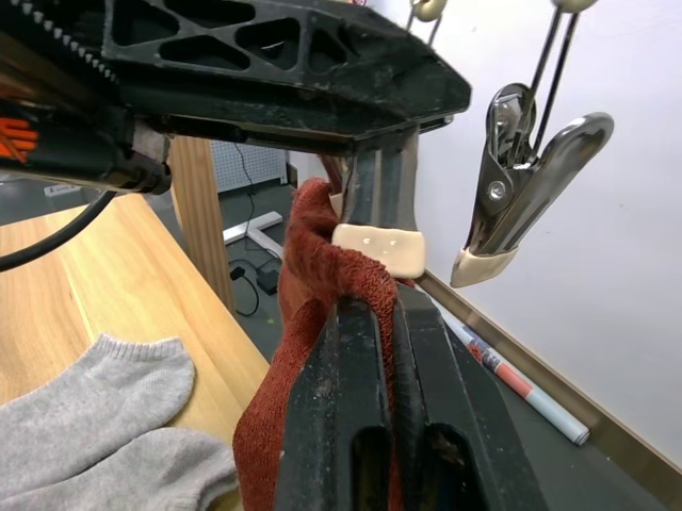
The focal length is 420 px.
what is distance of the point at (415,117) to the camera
8.7 centimetres from the camera.

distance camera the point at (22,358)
I'd estimate 30.6 centimetres.

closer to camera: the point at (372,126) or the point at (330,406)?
The point at (330,406), I think.

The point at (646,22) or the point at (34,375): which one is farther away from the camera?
The point at (646,22) sits farther back.

